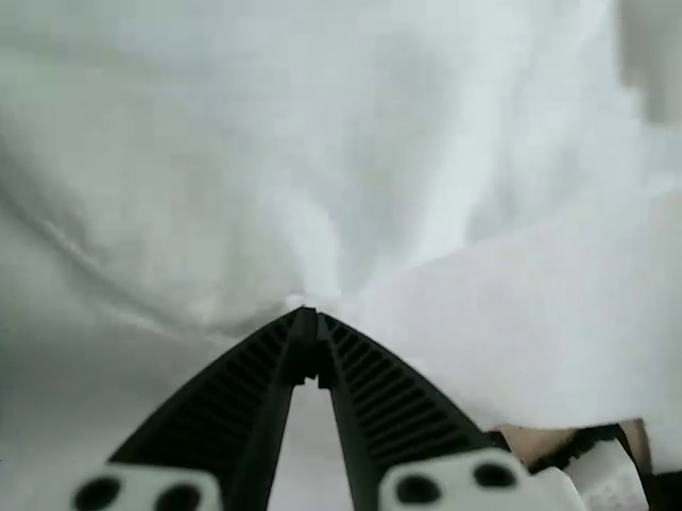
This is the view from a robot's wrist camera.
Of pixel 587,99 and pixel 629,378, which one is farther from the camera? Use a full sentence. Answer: For pixel 629,378 versus pixel 587,99, the deeper object is pixel 629,378.
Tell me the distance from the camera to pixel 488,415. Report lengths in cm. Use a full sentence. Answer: The camera is separated from pixel 488,415 by 19.9 cm.
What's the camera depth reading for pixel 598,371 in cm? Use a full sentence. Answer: Pixel 598,371 lies at roughly 19.1 cm from the camera.
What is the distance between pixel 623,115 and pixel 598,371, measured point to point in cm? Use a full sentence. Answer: The vector from pixel 623,115 to pixel 598,371 has a length of 10.5 cm.
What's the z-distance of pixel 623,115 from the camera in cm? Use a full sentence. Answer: Relative to the camera, pixel 623,115 sits at a depth of 13.2 cm.
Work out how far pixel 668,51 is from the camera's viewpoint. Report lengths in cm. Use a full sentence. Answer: The distance between the camera and pixel 668,51 comes out to 12.4 cm.
